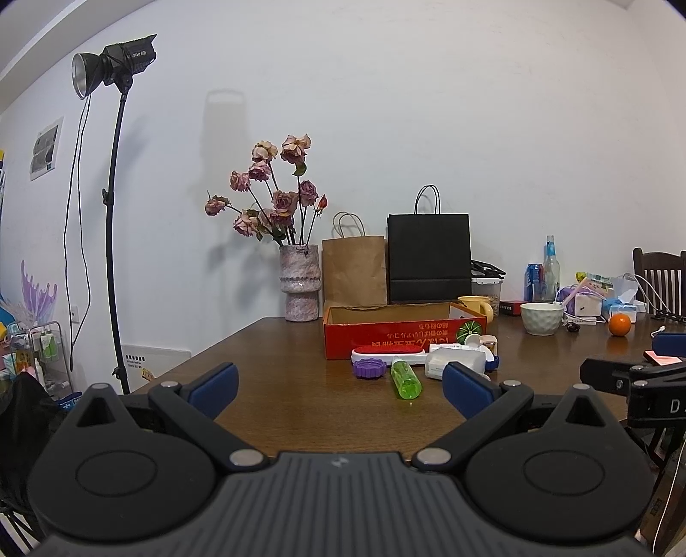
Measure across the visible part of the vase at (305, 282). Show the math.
Real size: about 12.6 cm
Edges: (280, 283), (321, 282)
Apparent size = sqrt((321 - 280)^2 + (283 - 282)^2) = 41 px
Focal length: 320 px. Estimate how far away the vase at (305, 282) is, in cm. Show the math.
Depth = focal length * real size / apparent size = 320 * 12.6 / 41 = 98.3 cm
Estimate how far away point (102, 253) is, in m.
1.193
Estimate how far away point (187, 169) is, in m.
1.112
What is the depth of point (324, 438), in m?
0.322
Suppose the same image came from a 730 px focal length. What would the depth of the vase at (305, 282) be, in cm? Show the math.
Depth = focal length * real size / apparent size = 730 * 12.6 / 41 = 224.3 cm
